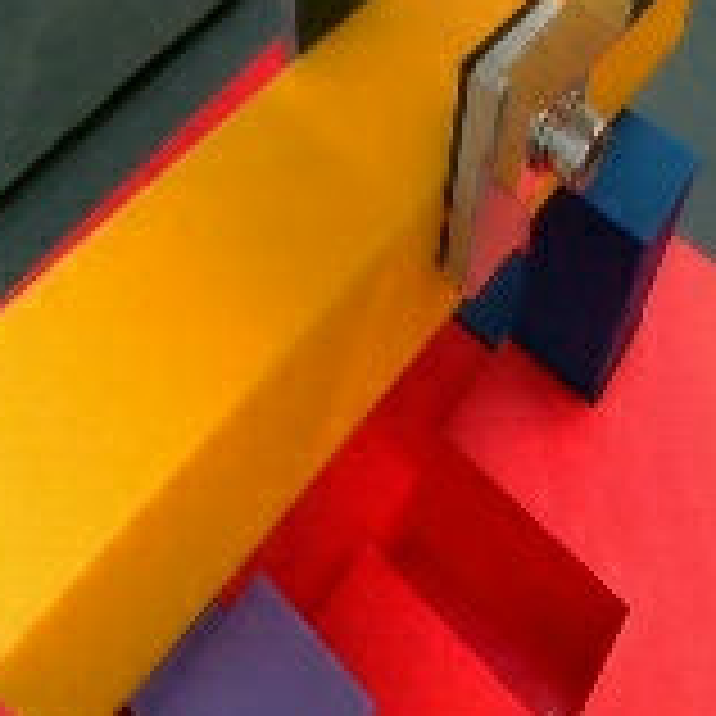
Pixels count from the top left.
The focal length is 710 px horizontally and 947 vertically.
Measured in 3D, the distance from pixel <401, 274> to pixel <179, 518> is 4.9 cm.
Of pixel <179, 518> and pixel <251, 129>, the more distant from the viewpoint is pixel <251, 129>.
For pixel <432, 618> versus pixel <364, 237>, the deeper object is pixel <432, 618>.
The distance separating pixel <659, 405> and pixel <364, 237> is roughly 13.5 cm.
